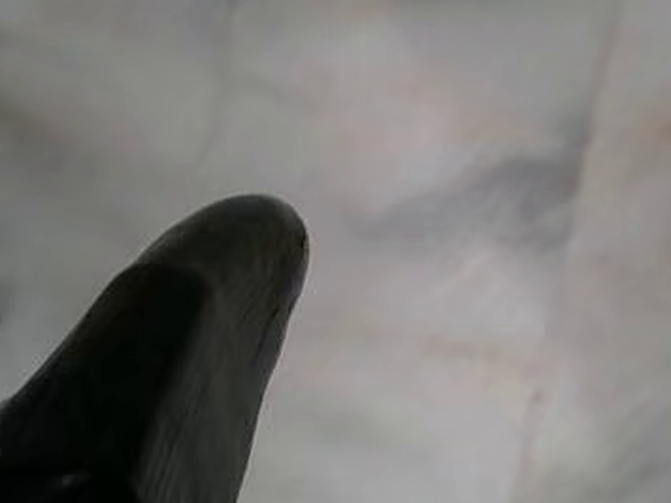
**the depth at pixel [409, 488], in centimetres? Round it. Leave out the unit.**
66

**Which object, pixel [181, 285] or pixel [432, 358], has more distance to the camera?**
pixel [432, 358]

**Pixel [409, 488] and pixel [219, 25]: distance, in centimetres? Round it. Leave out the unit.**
43

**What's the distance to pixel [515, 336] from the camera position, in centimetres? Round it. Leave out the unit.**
66

